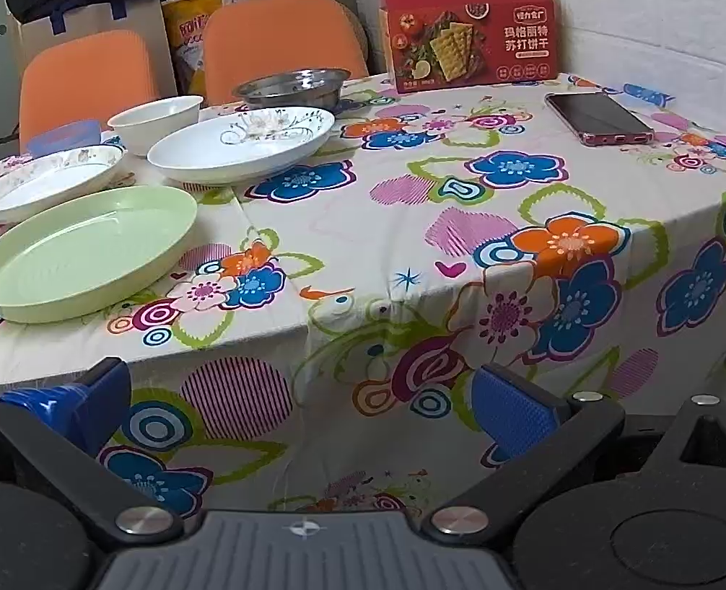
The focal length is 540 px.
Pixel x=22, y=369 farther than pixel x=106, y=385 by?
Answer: 13.4 centimetres
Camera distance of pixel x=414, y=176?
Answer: 41.1 centimetres
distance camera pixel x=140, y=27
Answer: 121.7 centimetres
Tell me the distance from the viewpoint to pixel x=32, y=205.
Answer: 38.8 centimetres
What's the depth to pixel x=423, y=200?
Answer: 37.4 centimetres
